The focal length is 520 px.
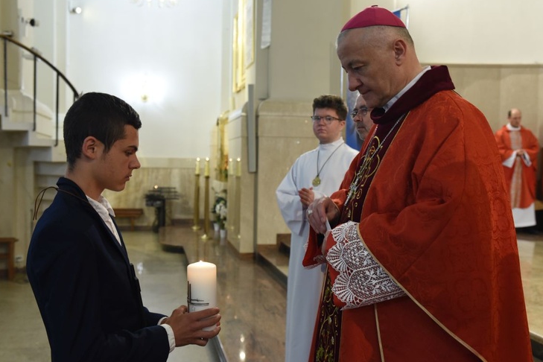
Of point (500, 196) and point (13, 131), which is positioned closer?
point (500, 196)

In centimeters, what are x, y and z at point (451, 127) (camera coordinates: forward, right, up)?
(137, 47, 14)

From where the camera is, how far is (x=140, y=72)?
1202 cm

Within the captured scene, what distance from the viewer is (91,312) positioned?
46.0 inches

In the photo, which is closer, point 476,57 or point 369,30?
point 369,30

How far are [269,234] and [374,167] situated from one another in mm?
5498

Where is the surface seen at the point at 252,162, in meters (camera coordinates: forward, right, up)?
(6.97, -0.26, 0.25)

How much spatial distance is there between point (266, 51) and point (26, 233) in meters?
4.23

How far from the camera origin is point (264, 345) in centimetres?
383

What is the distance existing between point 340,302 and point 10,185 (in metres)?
6.80

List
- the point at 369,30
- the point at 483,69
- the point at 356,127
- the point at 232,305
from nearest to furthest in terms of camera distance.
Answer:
the point at 369,30
the point at 356,127
the point at 232,305
the point at 483,69

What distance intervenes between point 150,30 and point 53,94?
2.74m

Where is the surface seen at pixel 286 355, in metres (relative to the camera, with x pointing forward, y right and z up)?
(3.07, 0.09, -1.03)

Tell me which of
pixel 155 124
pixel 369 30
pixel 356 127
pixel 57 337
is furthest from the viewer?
pixel 155 124

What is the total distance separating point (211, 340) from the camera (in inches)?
177

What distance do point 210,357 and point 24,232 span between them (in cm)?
437

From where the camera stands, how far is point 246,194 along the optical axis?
716cm

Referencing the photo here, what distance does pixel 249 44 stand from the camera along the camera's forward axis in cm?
806

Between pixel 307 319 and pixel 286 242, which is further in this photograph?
pixel 286 242

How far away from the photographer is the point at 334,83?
6.31 m

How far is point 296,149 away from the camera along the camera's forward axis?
6947 millimetres

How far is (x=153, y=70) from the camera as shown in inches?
476

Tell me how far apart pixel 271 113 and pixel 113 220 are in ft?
18.0
